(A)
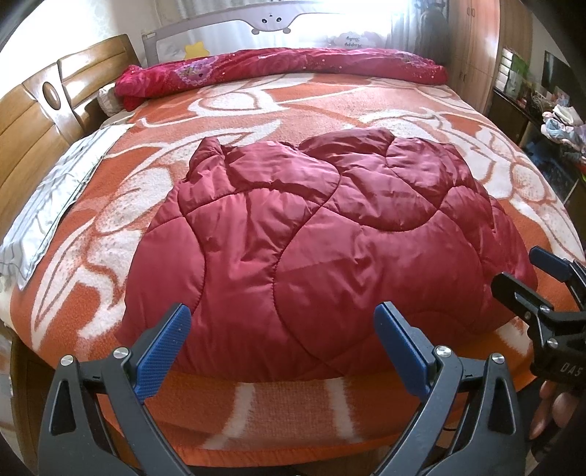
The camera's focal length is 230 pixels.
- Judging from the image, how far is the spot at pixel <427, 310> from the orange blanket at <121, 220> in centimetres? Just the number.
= 48.9
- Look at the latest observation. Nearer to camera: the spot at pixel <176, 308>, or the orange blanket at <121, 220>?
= spot at pixel <176, 308>
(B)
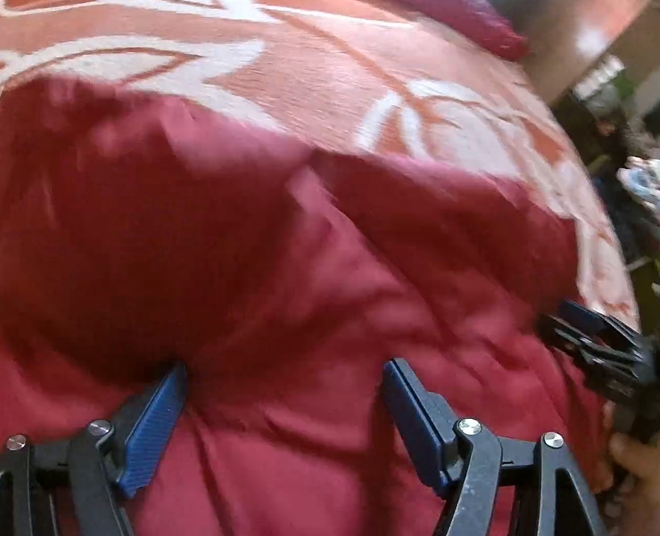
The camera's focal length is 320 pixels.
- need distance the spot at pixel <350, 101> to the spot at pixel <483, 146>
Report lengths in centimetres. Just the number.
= 22.4
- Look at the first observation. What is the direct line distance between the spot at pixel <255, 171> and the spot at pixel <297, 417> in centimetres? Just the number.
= 27.2
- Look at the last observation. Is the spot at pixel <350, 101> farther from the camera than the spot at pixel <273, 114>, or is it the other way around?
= spot at pixel <350, 101>
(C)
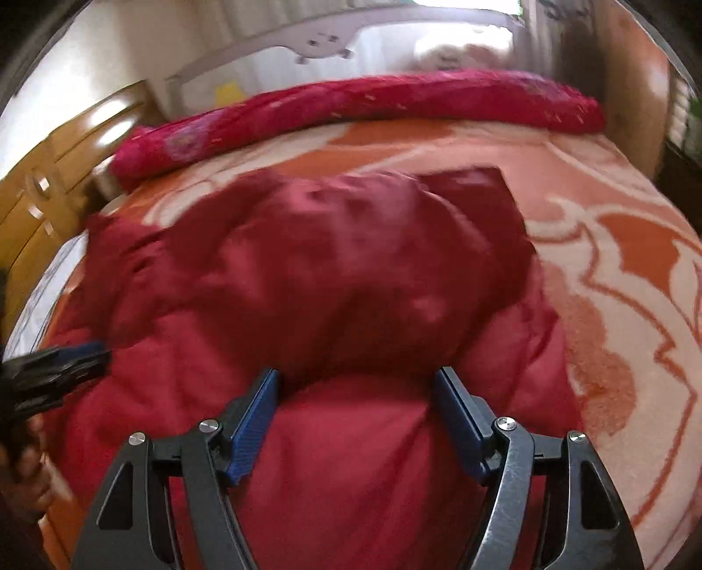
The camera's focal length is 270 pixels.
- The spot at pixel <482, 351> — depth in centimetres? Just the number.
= 11.4
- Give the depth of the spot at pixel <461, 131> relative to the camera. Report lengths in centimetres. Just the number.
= 45.8
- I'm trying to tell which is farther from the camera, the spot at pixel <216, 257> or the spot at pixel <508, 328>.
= spot at pixel <216, 257>
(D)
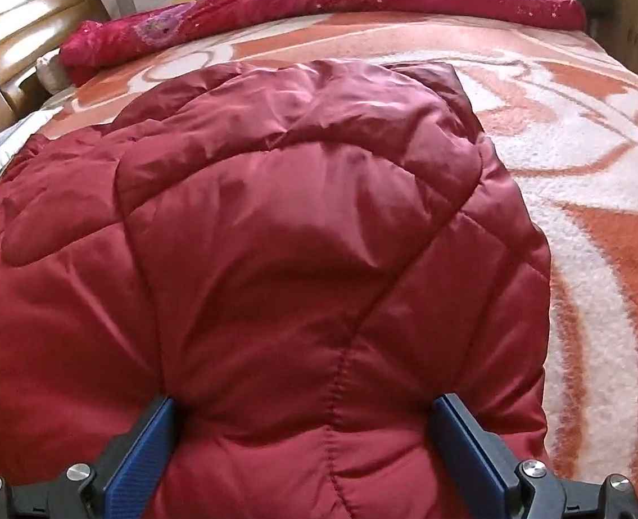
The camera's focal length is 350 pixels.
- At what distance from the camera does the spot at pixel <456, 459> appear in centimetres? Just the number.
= 8.2
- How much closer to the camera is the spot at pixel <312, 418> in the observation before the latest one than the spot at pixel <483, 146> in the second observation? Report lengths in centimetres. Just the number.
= 30.5
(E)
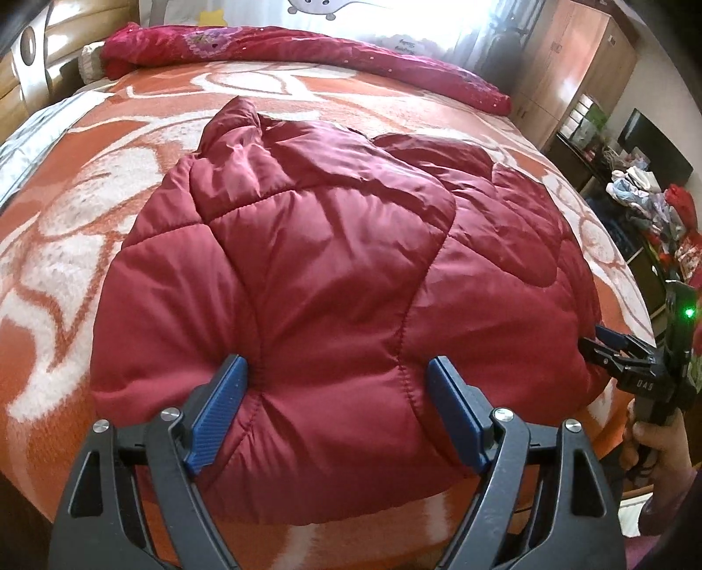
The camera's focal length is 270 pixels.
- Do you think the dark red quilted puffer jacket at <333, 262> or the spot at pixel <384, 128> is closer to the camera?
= dark red quilted puffer jacket at <333, 262>
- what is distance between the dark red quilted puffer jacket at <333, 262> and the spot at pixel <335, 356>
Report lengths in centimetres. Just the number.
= 4.2
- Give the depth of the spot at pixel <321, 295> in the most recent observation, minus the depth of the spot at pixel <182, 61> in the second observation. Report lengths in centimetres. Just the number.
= -12.8
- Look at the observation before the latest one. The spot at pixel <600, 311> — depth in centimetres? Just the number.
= 14.9
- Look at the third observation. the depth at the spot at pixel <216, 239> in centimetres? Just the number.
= 14.4
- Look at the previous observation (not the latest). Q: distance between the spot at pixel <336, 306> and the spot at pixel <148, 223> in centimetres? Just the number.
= 7.7
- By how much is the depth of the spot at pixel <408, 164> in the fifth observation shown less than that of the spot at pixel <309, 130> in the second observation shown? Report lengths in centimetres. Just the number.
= 5.9
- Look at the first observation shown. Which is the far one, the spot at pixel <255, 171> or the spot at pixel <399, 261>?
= spot at pixel <255, 171>
